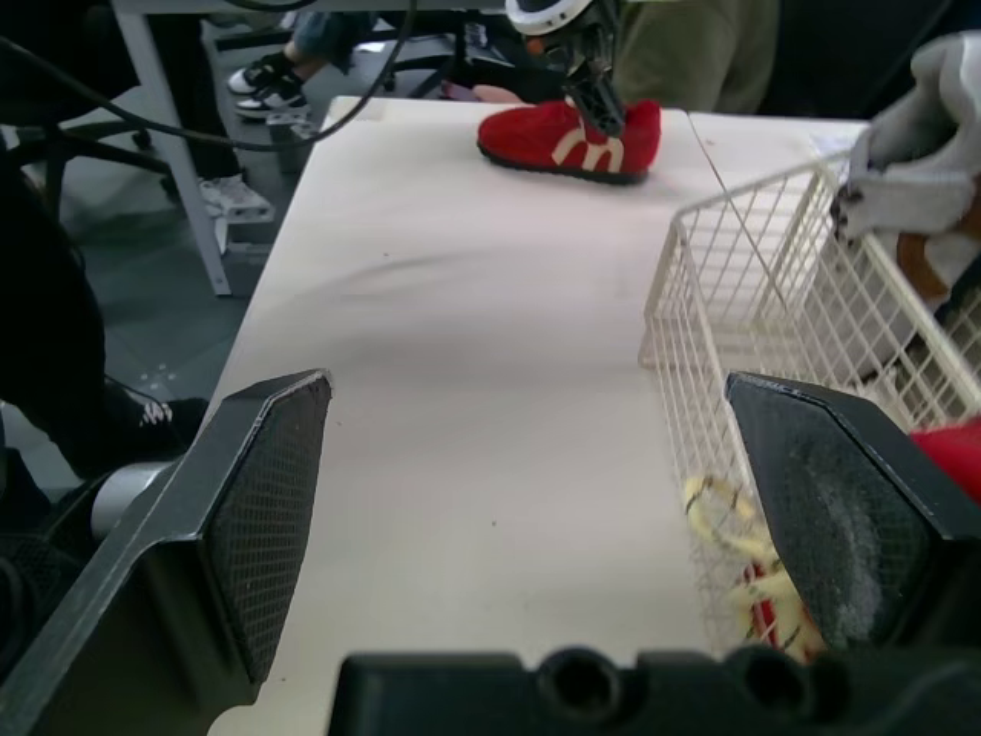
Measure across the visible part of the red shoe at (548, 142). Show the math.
Physical span ≈ 15.5 cm
Edge pixels: (479, 142), (658, 142)
Span in pixels = 658 − 479 = 179 px
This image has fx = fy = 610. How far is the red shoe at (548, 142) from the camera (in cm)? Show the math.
Depth = focal length × physical span ÷ span in pixels = 610 × 15.5 ÷ 179 = 52.8 cm
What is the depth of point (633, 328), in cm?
38.7
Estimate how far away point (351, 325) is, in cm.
39.1
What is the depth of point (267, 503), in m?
0.07
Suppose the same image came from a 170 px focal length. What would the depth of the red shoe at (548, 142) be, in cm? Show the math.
Depth = focal length × physical span ÷ span in pixels = 170 × 15.5 ÷ 179 = 14.7 cm
